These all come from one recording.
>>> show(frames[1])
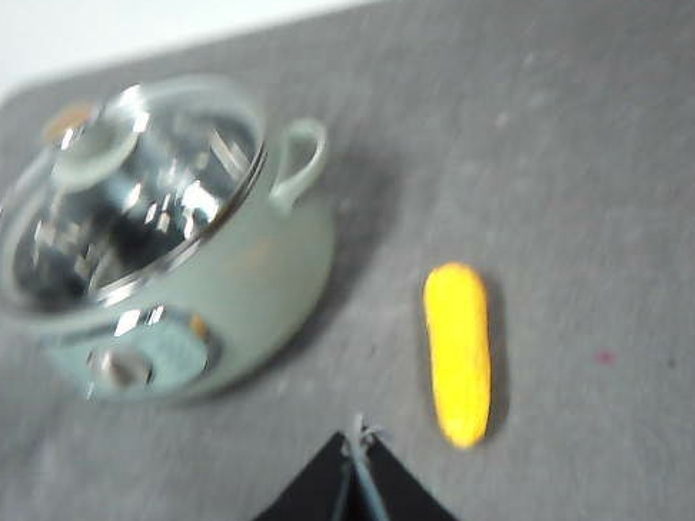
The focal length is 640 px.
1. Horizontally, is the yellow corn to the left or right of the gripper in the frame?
right
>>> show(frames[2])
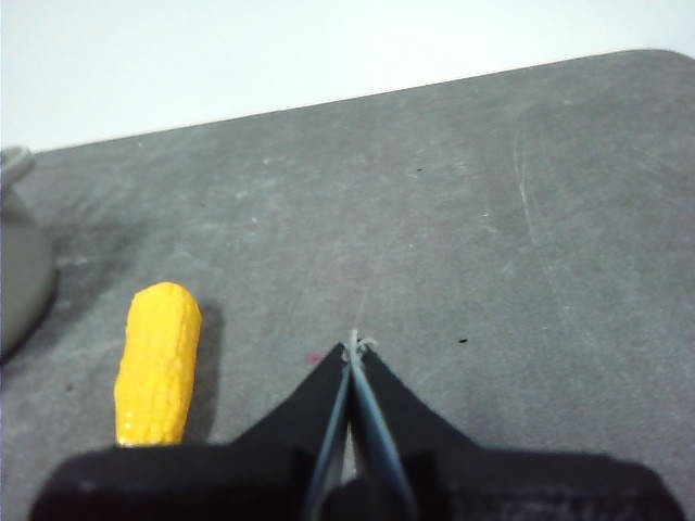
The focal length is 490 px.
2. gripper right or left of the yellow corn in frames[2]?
right
